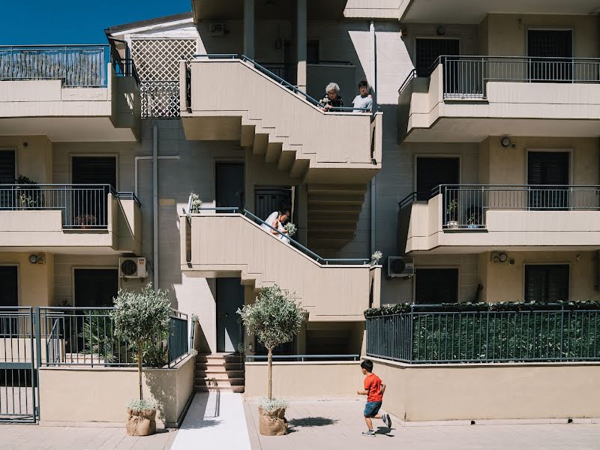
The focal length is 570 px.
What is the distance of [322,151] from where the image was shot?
13.7 meters

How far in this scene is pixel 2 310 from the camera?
14.7 m

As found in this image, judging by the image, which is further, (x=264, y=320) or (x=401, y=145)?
(x=401, y=145)

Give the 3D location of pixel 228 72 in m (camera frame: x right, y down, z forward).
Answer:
(-1.72, -3.66, 13.74)

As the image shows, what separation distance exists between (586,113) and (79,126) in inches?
521

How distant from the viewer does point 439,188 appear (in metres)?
14.9

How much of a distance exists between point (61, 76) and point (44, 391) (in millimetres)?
8034

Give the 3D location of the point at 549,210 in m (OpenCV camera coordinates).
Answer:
(6.71, -0.39, 15.61)

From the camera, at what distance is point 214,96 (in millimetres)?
13767

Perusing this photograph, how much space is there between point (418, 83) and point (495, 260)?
5.29 meters

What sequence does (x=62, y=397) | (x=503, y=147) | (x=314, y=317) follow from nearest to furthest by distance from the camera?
(x=62, y=397)
(x=314, y=317)
(x=503, y=147)

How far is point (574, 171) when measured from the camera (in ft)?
53.6

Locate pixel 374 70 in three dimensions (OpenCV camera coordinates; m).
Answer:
(2.11, -4.37, 16.34)

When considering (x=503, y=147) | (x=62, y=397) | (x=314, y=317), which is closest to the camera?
(x=62, y=397)

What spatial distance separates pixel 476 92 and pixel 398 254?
489 centimetres

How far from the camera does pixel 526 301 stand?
53.5 ft

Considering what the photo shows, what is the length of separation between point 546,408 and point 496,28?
1023cm

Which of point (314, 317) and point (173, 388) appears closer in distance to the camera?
point (173, 388)

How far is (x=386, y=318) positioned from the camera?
12508 mm

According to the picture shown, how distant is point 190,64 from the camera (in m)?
13.8

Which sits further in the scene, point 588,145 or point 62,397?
point 588,145

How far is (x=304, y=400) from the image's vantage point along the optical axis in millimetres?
13434

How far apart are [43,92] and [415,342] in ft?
35.5
